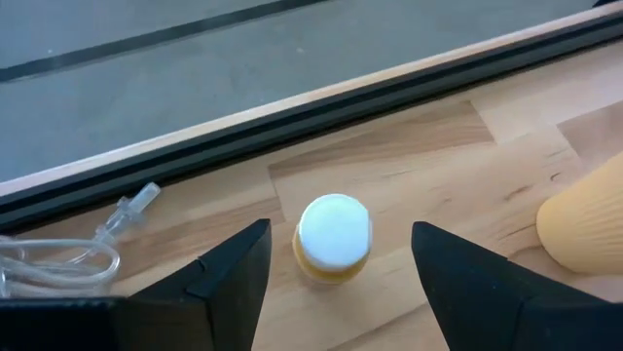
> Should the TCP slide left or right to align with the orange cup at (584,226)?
For the orange cup at (584,226), it's right.
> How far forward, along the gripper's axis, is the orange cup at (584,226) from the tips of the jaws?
Around 2.4in forward.
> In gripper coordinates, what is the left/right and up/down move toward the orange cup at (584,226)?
The gripper should go 5.6in right and 1.2in down.
